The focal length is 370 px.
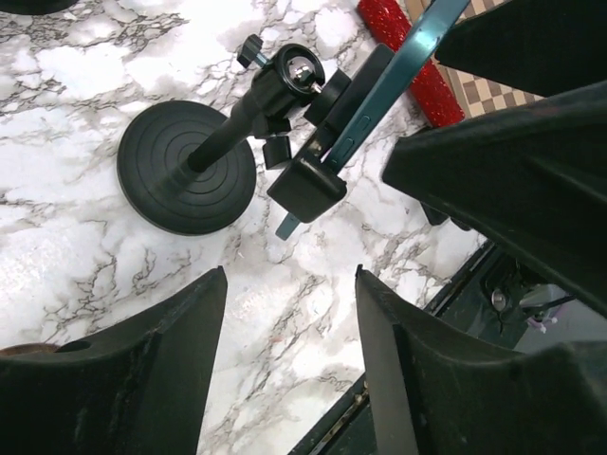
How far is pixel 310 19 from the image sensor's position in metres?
0.40

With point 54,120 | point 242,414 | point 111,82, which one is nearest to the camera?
point 54,120

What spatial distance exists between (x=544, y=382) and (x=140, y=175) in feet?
0.95

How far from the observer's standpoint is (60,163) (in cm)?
26.5

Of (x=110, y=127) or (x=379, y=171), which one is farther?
(x=379, y=171)

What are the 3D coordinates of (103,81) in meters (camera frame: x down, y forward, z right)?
(-0.117, 0.286, -0.157)

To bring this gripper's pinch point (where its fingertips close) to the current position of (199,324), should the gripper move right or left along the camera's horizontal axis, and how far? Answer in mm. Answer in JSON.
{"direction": "left", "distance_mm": 26}

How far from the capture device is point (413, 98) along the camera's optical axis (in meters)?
0.47

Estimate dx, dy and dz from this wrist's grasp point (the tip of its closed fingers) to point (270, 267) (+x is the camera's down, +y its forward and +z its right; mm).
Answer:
(14, 193, -26)

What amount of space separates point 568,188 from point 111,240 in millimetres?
282

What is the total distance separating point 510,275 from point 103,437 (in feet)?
1.85

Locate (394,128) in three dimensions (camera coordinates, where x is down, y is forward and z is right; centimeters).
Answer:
(-12.6, 45.0, 10.7)

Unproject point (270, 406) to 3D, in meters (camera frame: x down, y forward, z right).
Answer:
(0.154, 0.326, -0.031)

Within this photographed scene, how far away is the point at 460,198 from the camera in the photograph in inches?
3.81

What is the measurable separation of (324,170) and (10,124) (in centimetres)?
24.4

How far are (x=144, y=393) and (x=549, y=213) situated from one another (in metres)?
0.10

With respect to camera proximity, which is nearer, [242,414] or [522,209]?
[522,209]

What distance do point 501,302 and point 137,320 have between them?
523 millimetres

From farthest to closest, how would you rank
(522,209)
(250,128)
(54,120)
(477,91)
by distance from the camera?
(477,91)
(54,120)
(250,128)
(522,209)

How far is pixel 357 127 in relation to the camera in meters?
0.12

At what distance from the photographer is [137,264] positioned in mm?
284

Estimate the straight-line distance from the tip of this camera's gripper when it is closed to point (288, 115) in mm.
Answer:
78

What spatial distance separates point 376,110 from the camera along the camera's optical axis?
0.373ft

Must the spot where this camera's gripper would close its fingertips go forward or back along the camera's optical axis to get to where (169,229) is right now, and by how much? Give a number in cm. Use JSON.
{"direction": "forward", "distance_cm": 13.8}

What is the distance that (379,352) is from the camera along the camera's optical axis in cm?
10.0

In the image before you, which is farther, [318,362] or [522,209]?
[318,362]

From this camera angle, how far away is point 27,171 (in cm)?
25.4
